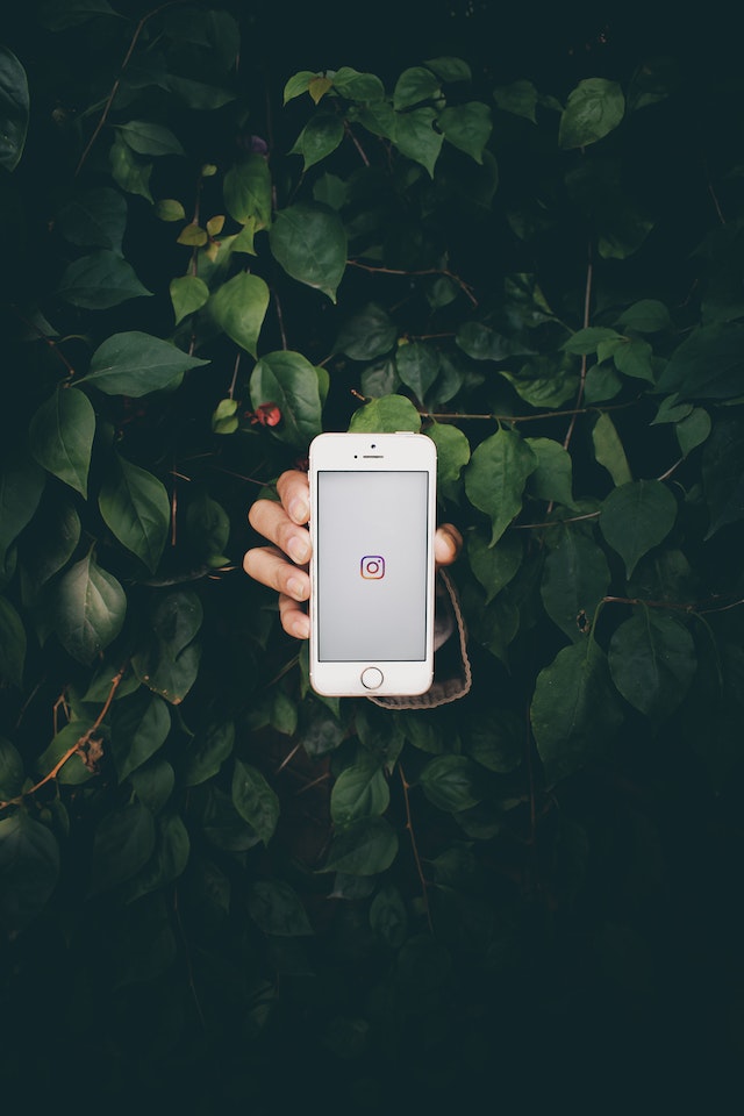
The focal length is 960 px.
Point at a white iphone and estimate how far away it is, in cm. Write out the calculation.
Pixel: (372, 563)
Opposite edges: (372, 693), (374, 435)
Size in pixels = √((374 - 372)² + (693 - 435)²) = 258 px
Actual size ≈ 12.6 cm
Distance = focal length × actual size / size in pixels = 960 × 12.6 / 258 = 46.9 cm
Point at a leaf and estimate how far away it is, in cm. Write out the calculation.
Pixel: (573, 709)
Opposite edges: (557, 781), (585, 639)
Size in pixels = √((585 - 557)² + (781 - 639)²) = 145 px
Actual size ≈ 6.9 cm
Distance = focal length × actual size / size in pixels = 960 × 6.9 / 145 = 45.7 cm
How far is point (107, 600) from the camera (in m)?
0.46
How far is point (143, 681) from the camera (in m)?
0.48
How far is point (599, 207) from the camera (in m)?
0.48
